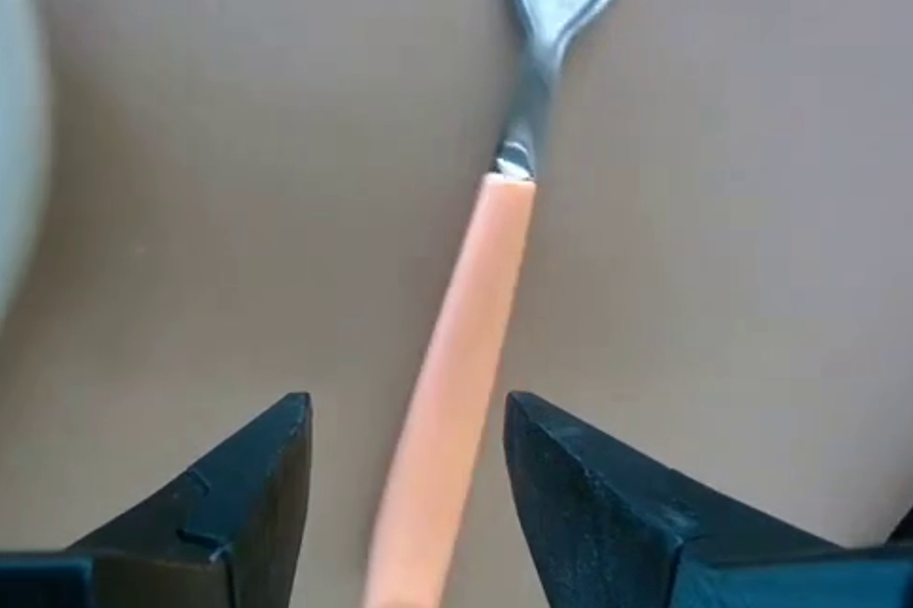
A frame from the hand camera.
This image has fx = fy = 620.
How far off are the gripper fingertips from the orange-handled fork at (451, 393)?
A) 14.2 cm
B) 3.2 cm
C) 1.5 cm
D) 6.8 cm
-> B
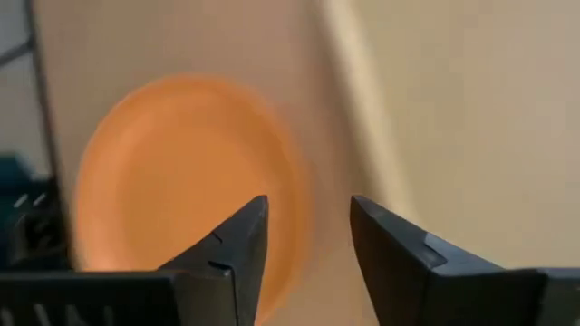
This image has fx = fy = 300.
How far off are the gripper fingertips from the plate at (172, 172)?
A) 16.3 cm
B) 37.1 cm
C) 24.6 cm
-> C
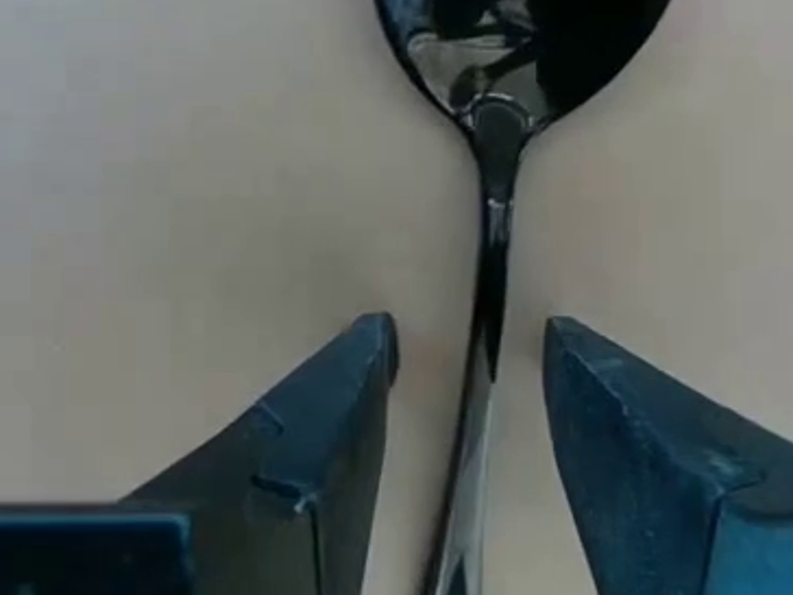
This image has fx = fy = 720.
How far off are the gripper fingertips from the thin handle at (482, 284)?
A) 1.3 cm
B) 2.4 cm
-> A
